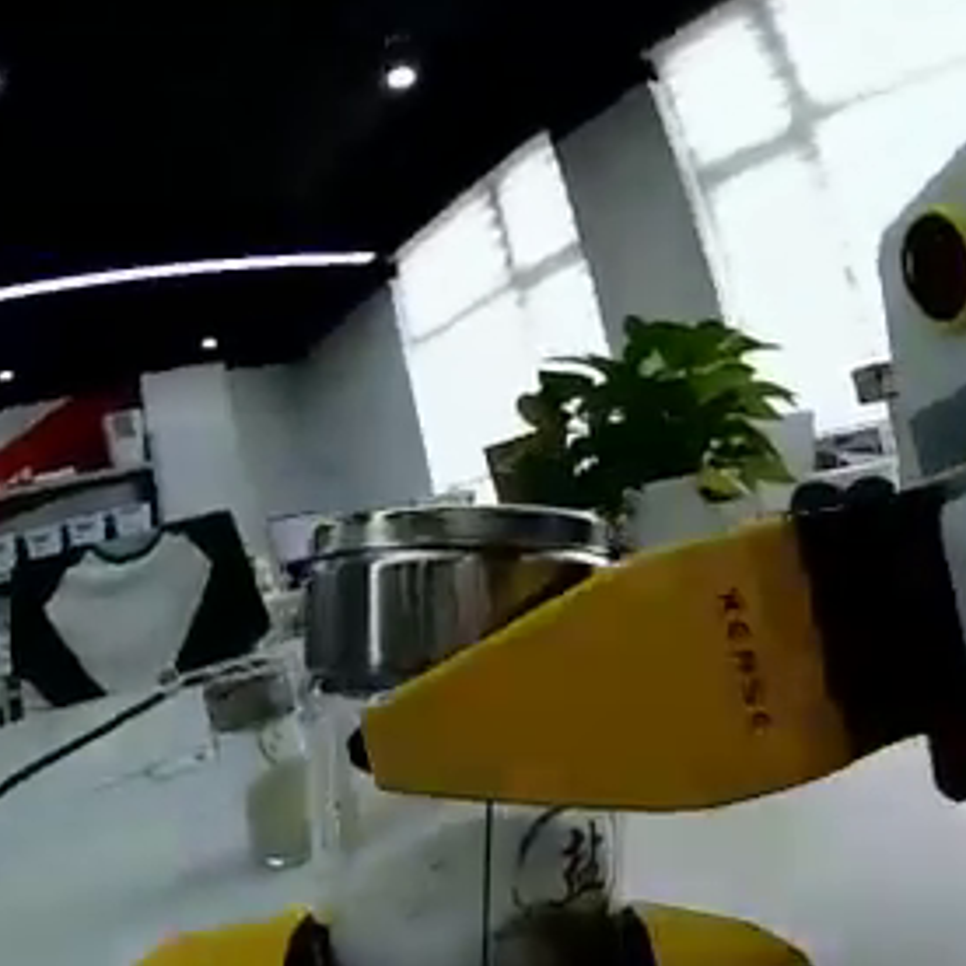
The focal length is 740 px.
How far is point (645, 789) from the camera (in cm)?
6.6
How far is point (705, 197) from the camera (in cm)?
247.0
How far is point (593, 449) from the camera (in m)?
1.044
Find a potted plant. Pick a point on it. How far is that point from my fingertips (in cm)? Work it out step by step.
Where the fingertips would meet: at (459, 874), depth ≈ 12.4 cm
Potted plant: at (649, 435), depth ≈ 97.5 cm
Forward = object depth - fingertip depth = 97.5 - 12.4 = 85.1 cm
Right of the fingertips ≈ 24.3 cm
Down from the fingertips ≈ -26.3 cm
Distance = √(forward² + right² + down²) = √(85.1² + 24.3² + (-26.3)²) = 92.3 cm
